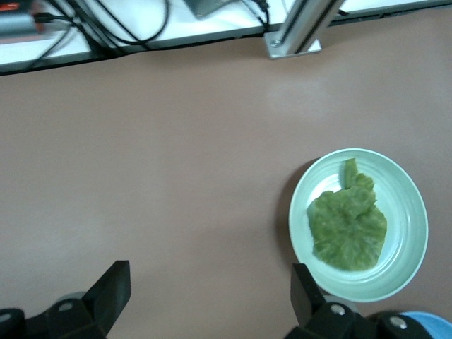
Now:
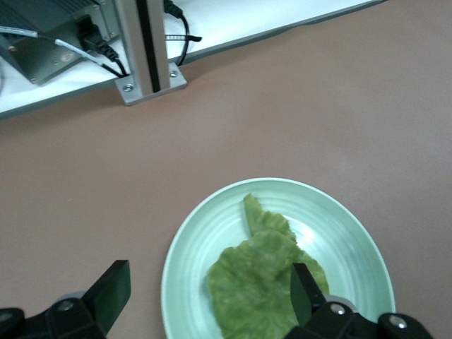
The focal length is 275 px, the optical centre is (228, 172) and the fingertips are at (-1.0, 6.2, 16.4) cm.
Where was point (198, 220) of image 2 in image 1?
[313, 169]
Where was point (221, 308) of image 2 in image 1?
[318, 227]
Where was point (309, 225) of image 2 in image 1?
[384, 189]
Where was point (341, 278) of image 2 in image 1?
[395, 228]
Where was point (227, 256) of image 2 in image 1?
[326, 195]
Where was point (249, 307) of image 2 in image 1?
[335, 230]
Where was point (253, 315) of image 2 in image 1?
[336, 235]
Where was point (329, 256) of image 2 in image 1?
[391, 212]
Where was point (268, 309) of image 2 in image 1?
[345, 234]
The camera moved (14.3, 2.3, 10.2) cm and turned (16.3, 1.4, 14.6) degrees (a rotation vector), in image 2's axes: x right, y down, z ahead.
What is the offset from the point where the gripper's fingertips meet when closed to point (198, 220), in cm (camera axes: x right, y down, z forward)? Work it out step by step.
In image 1: (313, 169)
Lens distortion: small
With the camera's turn undone = (313, 169) rotated by (-16.3, -1.4, -14.6) degrees = (314, 227)
Shift in x = 314 − 198 = 116 px
Pixels from centre = 314 − 228 = 86 px
Depth = (focal length × move right − pixels from centre × move ahead) ÷ shift = (275 × 14.3 − 86 × 10.2) ÷ 116 = (3932.5 − 877.2) ÷ 116 = 3055.3 ÷ 116 = 26.3 cm
Right of the camera = (x − centre x) × depth ÷ focal length = (198 − 228) × 26.3 ÷ 275 = -2.9 cm
Down from the camera = (y − centre y) × depth ÷ focal length = (220 − 172) × 26.3 ÷ 275 = 4.6 cm
Offset = (right, down, depth) − fingertips = (-2.9, 4.6, 26.3) − (-1.0, 6.2, 16.4) = (-1.9, -1.6, 9.9) cm
Would the fingertips close on that exact spot? no
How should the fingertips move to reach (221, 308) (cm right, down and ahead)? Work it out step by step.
In image 1: (318, 227)
Lens distortion: small
With the camera's turn undone = (318, 227) rotated by (-16.3, -1.4, -14.6) degrees = (341, 287)
Shift in x = 341 − 221 = 120 px
Pixels from centre = 341 − 228 = 113 px
Depth = (focal length × move right − pixels from centre × move ahead) ÷ shift = (275 × 14.3 − 113 × 10.2) ÷ 120 = (3932.5 − 1152.6) ÷ 120 = 2779.9 ÷ 120 = 23.2 cm
Right of the camera = (x − centre x) × depth ÷ focal length = (221 − 228) × 23.2 ÷ 275 = -0.6 cm
Down from the camera = (y − centre y) × depth ÷ focal length = (308 − 172) × 23.2 ÷ 275 = 11.5 cm
Offset = (right, down, depth) − fingertips = (-0.6, 11.5, 23.2) − (-1.0, 6.2, 16.4) = (0.4, 5.3, 6.8) cm
Would the fingertips close on that exact spot? no
